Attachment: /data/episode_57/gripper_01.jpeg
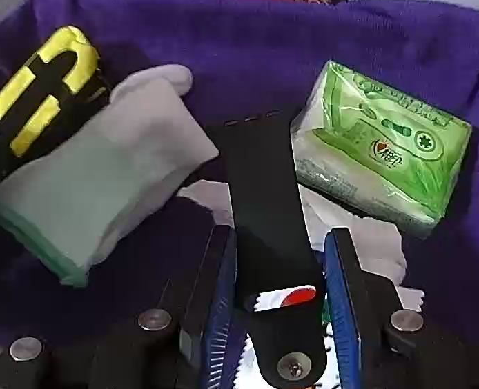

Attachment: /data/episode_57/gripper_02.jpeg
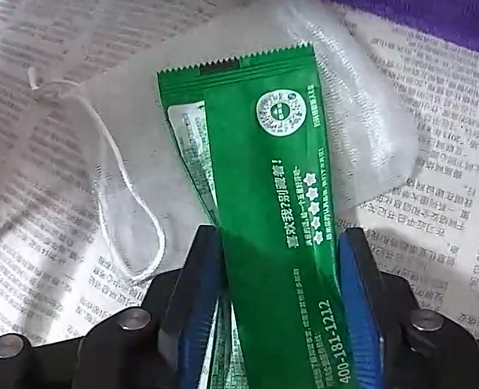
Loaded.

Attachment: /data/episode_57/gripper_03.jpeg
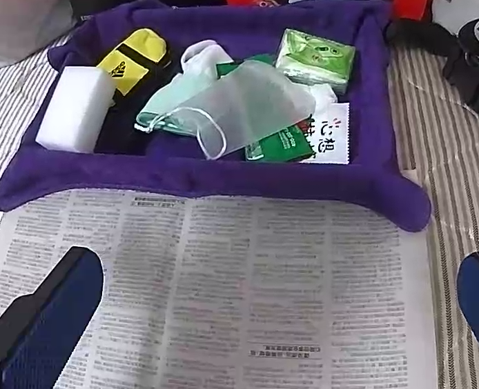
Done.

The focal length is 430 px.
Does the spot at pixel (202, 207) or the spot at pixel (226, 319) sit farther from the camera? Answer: the spot at pixel (202, 207)
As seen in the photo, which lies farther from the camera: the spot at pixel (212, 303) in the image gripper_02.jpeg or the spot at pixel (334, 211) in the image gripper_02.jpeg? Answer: the spot at pixel (334, 211) in the image gripper_02.jpeg
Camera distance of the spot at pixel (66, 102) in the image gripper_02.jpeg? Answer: 16.0 cm
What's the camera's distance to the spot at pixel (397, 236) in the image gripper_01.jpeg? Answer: 15.4 cm
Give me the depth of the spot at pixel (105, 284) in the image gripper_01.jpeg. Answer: 19.3 cm
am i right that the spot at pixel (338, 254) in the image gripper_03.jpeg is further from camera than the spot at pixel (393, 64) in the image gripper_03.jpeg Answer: no
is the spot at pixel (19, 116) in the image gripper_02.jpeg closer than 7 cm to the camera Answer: no
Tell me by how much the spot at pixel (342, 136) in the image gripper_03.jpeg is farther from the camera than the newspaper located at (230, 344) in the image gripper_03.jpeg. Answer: 5.2 cm
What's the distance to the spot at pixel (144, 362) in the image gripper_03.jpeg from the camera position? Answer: 28.6 cm
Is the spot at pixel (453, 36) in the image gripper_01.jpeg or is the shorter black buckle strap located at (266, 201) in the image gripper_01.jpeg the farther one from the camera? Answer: the spot at pixel (453, 36) in the image gripper_01.jpeg
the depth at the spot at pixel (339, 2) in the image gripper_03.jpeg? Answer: 39.2 cm
